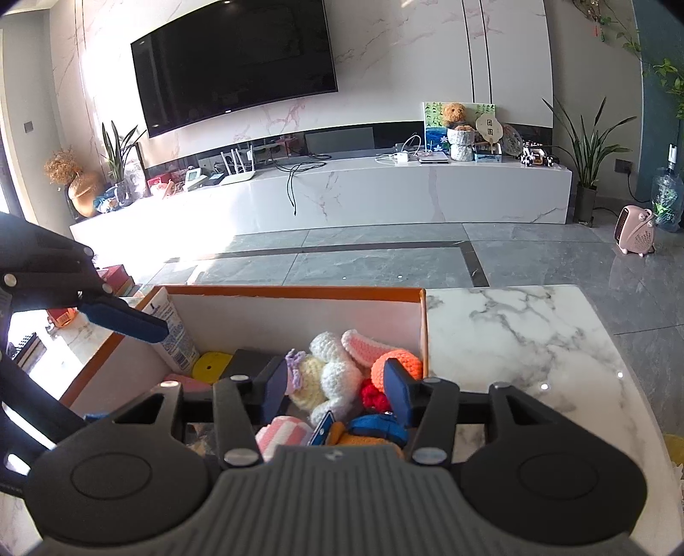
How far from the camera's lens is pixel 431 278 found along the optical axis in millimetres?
1203

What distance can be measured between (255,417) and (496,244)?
4.878 feet

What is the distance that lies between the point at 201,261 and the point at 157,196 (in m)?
0.611

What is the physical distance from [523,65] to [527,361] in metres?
1.740

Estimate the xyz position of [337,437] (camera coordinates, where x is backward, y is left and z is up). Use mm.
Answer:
(-229, 0, -115)

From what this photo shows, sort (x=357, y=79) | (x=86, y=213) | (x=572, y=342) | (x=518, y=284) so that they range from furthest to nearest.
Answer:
(x=86, y=213), (x=357, y=79), (x=518, y=284), (x=572, y=342)

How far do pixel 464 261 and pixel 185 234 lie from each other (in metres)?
1.601

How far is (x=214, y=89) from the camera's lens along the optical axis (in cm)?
143.9

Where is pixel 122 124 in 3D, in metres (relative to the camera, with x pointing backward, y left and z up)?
(-1.662, 1.527, 1.156)

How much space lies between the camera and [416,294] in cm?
26.2

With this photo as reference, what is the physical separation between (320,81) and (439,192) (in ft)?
2.719

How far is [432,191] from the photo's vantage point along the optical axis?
4.881 ft

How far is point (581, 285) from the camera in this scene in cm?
101.1

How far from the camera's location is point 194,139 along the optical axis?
1.717 metres

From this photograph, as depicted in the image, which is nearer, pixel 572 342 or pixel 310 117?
pixel 572 342

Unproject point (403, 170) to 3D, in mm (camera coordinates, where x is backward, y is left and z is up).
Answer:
(-1453, -317, 570)

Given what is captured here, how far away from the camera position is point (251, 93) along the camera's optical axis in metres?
1.441

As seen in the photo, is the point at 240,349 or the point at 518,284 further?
the point at 518,284

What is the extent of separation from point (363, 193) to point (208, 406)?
1562 mm

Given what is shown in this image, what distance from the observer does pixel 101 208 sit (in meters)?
1.855

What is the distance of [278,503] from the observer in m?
0.043

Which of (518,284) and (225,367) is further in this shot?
(518,284)

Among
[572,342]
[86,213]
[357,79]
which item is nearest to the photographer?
[572,342]
